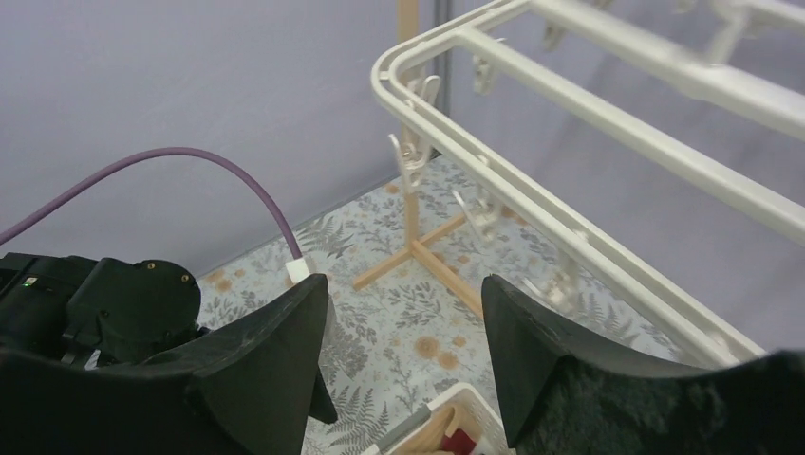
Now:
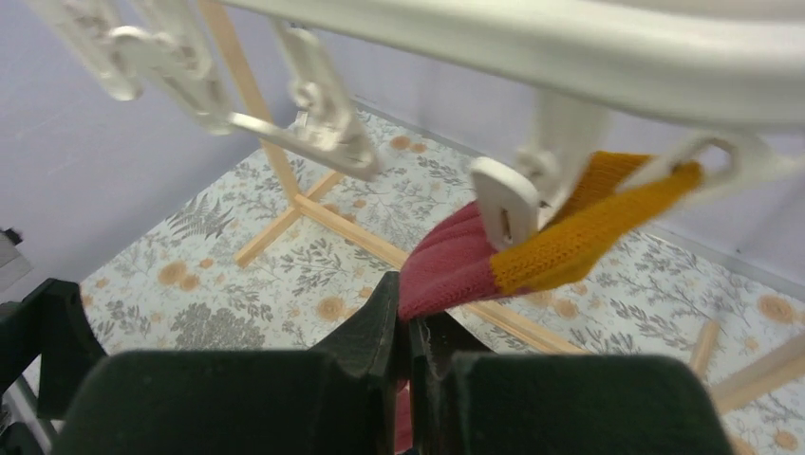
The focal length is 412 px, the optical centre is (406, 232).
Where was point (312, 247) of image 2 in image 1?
[417, 288]
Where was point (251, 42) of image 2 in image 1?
hidden
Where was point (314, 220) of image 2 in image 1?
[422, 264]
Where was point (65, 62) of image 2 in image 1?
[269, 99]
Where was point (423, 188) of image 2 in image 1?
[522, 259]
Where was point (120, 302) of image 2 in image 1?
[252, 294]
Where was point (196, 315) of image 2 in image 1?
hidden
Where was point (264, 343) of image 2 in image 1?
[366, 362]
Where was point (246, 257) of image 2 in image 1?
[362, 282]
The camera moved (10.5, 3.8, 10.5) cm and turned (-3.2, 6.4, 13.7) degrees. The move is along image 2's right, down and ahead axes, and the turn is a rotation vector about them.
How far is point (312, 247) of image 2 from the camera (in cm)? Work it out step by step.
Same point in image 1: (417, 288)
Lens distortion: small
With the camera's turn undone = (417, 288) rotated by (3.2, -6.4, -13.7) degrees = (382, 266)
Parallax in x = 382 - 312 = 70 px
Pixels from centre = 382 - 406 = -24 px
Depth = (focal length * move right - pixels from centre * move ahead) / parallax = (412 * 10.5 - (-24) * 10.5) / 70 = (4326 - (-252)) / 70 = 4578 / 70 = 65.4 cm
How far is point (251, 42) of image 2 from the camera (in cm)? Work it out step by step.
Same point in image 1: hidden, so can't triangulate
Estimated depth ~ 76.6 cm
